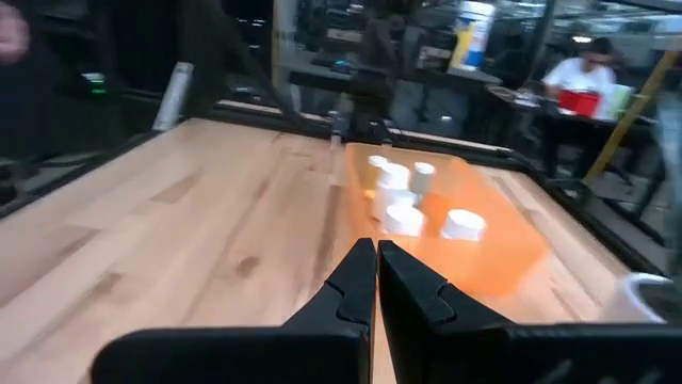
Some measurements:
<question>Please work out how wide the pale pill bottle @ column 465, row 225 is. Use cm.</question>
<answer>roughly 3.9 cm</answer>
